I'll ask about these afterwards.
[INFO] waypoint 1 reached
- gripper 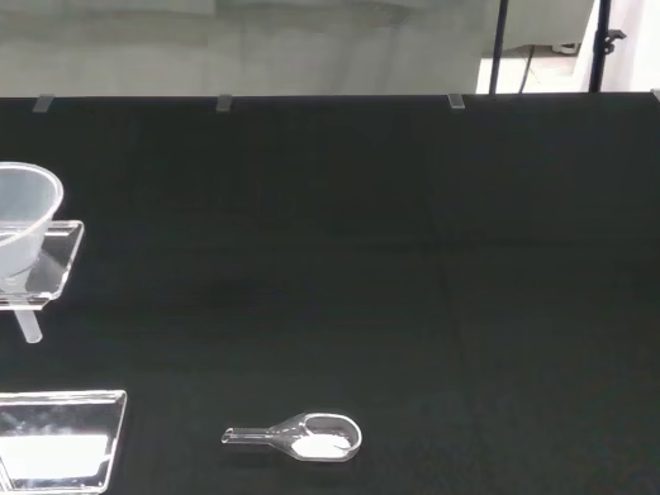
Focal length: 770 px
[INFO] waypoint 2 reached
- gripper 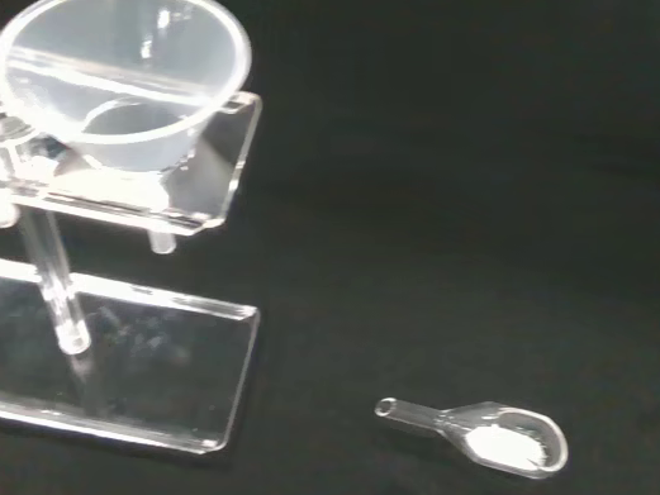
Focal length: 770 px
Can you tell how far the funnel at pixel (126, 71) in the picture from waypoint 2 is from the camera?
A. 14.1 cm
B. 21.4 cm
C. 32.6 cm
C.
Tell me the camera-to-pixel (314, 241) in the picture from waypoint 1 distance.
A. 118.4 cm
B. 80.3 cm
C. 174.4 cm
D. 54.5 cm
B.
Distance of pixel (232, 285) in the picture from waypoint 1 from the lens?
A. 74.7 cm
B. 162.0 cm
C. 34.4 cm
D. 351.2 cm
A.
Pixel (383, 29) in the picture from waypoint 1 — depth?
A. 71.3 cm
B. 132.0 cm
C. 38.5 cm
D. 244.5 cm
B.
